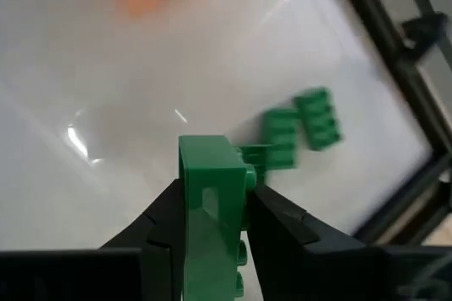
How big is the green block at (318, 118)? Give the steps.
Real size ≈ 6.2 cm
Opposite edges: (310, 90), (327, 147)
Apparent size = √((327 - 310)² + (147 - 90)²) = 59 px
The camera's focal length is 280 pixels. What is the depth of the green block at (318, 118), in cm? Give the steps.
Depth = focal length × real size / apparent size = 280 × 6.2 / 59 = 29.4 cm
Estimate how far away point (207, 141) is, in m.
0.11
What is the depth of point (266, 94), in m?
0.30
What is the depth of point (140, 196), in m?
0.28
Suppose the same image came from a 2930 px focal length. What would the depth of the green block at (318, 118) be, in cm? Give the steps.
Depth = focal length × real size / apparent size = 2930 × 6.2 / 59 = 307.9 cm
